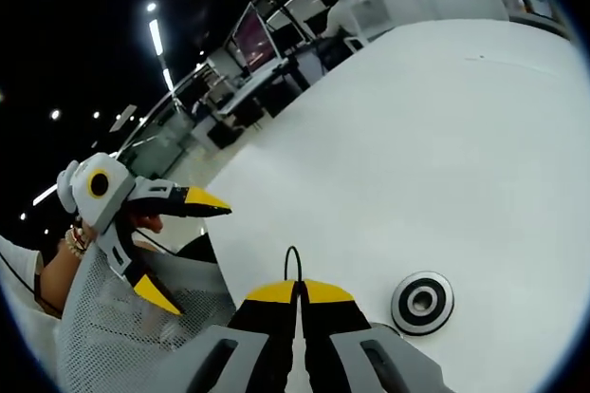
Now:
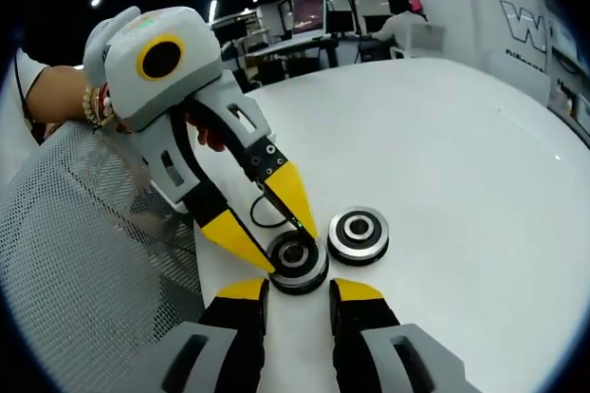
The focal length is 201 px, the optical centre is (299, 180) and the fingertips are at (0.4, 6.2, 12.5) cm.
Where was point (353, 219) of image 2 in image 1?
[414, 294]
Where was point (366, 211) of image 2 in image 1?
[423, 278]
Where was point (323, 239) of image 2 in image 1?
[390, 324]
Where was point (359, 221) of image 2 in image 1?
[422, 294]
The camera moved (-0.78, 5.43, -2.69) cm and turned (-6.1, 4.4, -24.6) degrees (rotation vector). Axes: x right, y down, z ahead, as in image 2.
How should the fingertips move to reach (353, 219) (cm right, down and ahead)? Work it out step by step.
Match in image 1: (414, 294)
Lens distortion: too large to triangulate
Depth by eye ≈ 13.4 cm
Right of the camera = (x − centre x) × depth / focal length = (353 − 299) × 13.4 / 201 = 3.6 cm
Down from the camera = (y − centre y) × depth / focal length = (219 − 180) × 13.4 / 201 = 2.6 cm
Offset = (right, down, depth) − fingertips = (3.6, 2.6, 13.4) − (0.4, 6.2, 12.5) = (3.2, -3.6, 0.9) cm
Between the fingers? no
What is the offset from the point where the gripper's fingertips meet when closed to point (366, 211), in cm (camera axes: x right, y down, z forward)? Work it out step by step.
Match in image 1: (423, 278)
Lens distortion: too large to triangulate
Depth by eye ≈ 14.0 cm
Right of the camera ≈ 4.9 cm
Down from the camera ≈ 2.3 cm
Offset = (right, down, depth) − fingertips = (4.9, 2.3, 14.0) − (0.4, 6.2, 12.5) = (4.5, -3.9, 1.5) cm
Between the fingers? no
